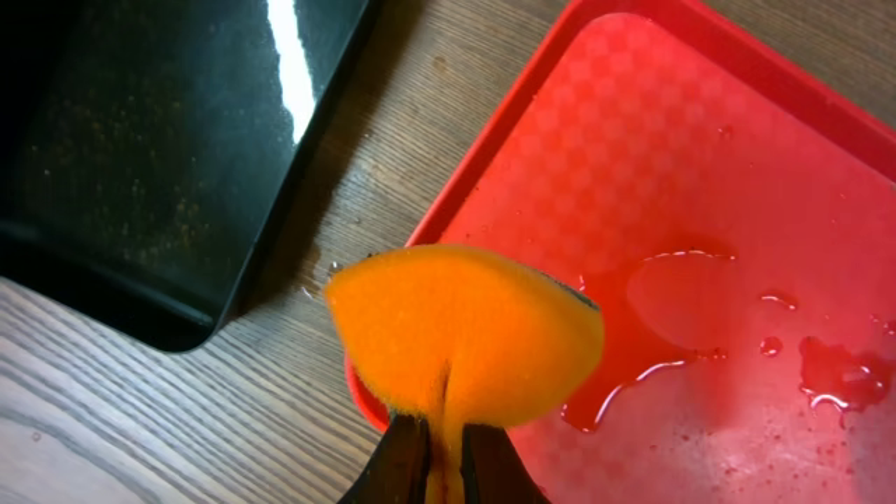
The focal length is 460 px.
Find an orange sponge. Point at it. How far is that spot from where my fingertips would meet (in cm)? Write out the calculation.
Where the fingertips would meet: at (444, 414), depth ≈ 9.5 cm
Orange sponge: at (473, 340), depth ≈ 8.7 cm
Forward = object depth − fingertip depth = 8.7 − 9.5 = -0.8 cm
Right of the fingertips ≈ 0.6 cm
Down from the fingertips ≈ -1.7 cm
Straight-line distance = √(forward² + right² + down²) = √((-0.8)² + 0.6² + (-1.7)²) = 2.0 cm
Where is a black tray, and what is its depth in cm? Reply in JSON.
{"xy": [160, 137], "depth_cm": 26.9}
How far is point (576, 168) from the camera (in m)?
0.268
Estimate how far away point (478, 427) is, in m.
0.075
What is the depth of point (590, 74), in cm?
26.7
